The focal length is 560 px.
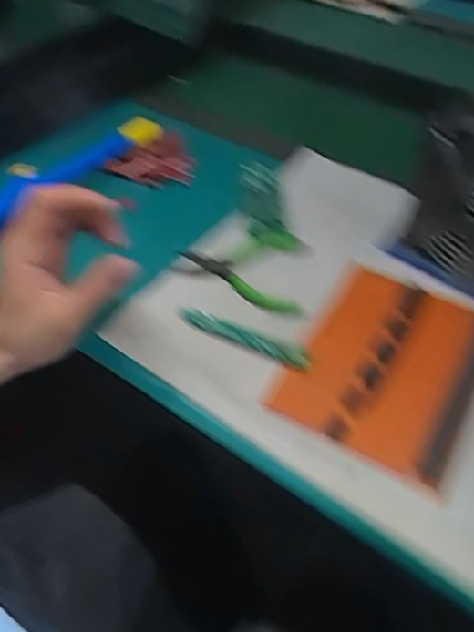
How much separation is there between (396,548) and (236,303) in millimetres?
221

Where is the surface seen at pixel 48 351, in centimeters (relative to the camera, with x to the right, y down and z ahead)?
(-12.1, 2.3, 35.4)

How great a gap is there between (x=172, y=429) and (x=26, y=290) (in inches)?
12.00

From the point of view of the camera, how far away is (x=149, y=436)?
61.4 cm

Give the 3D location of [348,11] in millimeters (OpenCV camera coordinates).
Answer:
(173, -473, 890)

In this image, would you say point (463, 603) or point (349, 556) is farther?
point (349, 556)

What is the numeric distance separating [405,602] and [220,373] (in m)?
0.33

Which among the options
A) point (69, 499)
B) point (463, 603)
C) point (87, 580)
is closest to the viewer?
point (463, 603)

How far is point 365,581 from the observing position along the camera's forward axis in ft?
1.84

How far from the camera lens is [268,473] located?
372mm

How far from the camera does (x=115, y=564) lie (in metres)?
0.54

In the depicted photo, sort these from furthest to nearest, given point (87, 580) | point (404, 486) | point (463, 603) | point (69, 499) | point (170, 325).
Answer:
point (69, 499) > point (87, 580) > point (170, 325) > point (404, 486) > point (463, 603)

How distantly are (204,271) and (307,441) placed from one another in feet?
0.58

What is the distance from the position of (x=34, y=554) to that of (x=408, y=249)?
0.45 meters

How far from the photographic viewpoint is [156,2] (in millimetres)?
718

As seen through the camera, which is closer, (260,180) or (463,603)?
(463,603)

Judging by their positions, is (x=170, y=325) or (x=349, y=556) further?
(x=349, y=556)

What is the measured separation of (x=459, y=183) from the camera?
450 mm

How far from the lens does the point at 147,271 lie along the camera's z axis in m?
0.47

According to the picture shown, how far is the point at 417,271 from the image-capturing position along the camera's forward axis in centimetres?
48.0

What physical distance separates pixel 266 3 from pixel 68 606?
0.93 m

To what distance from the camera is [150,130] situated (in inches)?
22.97

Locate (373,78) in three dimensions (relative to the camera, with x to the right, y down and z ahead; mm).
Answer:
(162, -282, 679)
